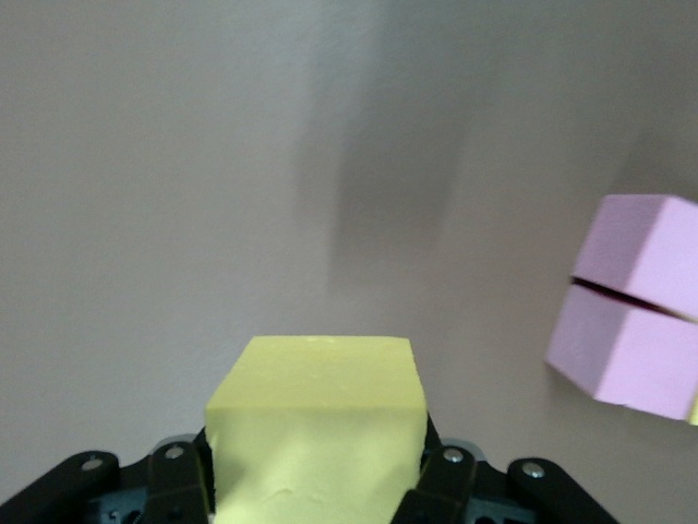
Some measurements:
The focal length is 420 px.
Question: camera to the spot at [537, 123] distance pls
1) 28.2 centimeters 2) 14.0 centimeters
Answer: 1

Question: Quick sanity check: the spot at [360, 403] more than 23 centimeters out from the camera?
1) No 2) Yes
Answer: 1

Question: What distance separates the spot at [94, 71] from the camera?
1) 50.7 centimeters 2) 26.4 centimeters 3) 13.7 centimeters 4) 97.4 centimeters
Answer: 2

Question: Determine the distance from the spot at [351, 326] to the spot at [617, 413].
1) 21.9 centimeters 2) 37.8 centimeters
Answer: 1

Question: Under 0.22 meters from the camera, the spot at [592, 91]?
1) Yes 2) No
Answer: 2

